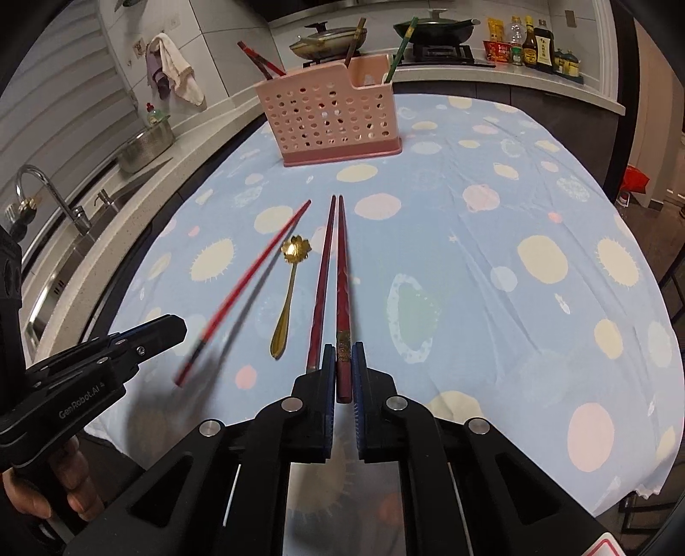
What's the distance to the dark red chopstick at (342, 273) from the camera position? [mm] Answer: 199 millimeters
Find the distance between the dark red chopstick at (342, 273) and the surface at (314, 166). [mm] Answer: 232 millimeters
the surface at (358, 249) further than 100 millimeters from cam Answer: Yes
How far is the surface at (314, 166) from me, looking through this camera? [mm] Answer: 355 millimeters
depth check: the surface at (304, 218) vs the surface at (328, 501), which is farther Answer: The surface at (304, 218)
Is the camera more than 100 millimeters away from the surface at (177, 309)? Answer: Yes
Let me know how far beyond the surface at (347, 395) the surface at (347, 232) sits along the viewing direction. [mm] Answer: 137 millimeters
